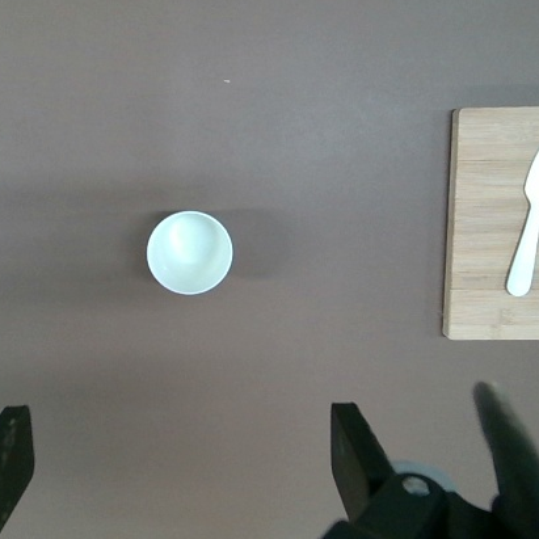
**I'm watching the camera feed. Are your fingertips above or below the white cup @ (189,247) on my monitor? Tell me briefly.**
The fingertips appear below the white cup @ (189,247) in the frame.

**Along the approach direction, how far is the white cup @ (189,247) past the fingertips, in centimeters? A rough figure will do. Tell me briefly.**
37 cm.

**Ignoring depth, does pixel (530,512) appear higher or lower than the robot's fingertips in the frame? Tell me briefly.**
Pixel (530,512) is lower in the frame.

